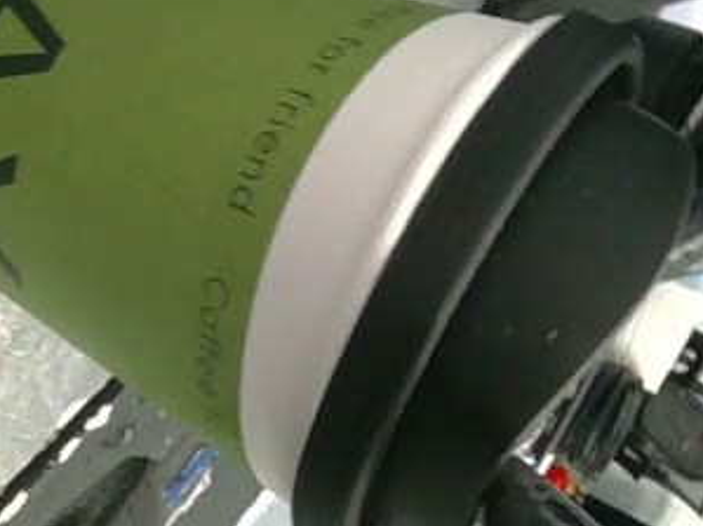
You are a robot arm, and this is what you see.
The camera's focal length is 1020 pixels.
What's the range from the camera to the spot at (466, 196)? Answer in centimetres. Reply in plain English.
In camera coordinates, the spot at (466, 196) has a depth of 11.5 cm.
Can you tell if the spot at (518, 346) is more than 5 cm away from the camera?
Yes.
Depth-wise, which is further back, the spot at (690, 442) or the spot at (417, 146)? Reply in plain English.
Of the spot at (690, 442) and the spot at (417, 146), the one farther from the camera is the spot at (690, 442).
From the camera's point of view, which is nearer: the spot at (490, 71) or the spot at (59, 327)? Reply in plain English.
Of the spot at (490, 71) and the spot at (59, 327), nearest the camera position is the spot at (490, 71).
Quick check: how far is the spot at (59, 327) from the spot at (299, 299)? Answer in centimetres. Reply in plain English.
Measured in 3D, the distance from the spot at (59, 327) to the spot at (299, 299) is 5.1 cm.
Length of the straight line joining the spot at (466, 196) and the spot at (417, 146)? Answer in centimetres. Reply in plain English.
Between the spot at (466, 196) and the spot at (417, 146), the distance is 0.9 cm.
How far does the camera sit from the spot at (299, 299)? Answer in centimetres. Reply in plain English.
In this image, the depth of the spot at (299, 299) is roughly 11.8 cm.
